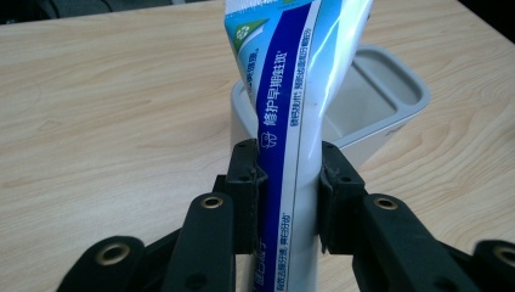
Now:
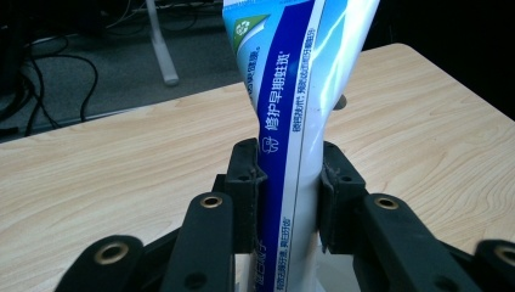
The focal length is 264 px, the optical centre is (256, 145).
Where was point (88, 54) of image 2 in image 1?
out of view
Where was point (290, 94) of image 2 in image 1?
moved
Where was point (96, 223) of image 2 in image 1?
[170, 76]
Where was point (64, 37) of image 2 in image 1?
out of view
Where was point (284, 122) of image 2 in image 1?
moved
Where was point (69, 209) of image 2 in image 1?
[147, 65]
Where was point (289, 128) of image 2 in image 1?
moved
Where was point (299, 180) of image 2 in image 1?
moved
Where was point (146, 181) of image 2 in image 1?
[205, 53]
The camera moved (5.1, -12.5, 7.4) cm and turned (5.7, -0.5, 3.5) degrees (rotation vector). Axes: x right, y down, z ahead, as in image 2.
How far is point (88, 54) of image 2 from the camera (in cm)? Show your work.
In image 1: out of view, so can't triangulate
Depth ≈ 137.3 cm
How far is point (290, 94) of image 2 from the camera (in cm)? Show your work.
In image 1: it moved, so can't triangulate
Depth ≈ 8.1 cm
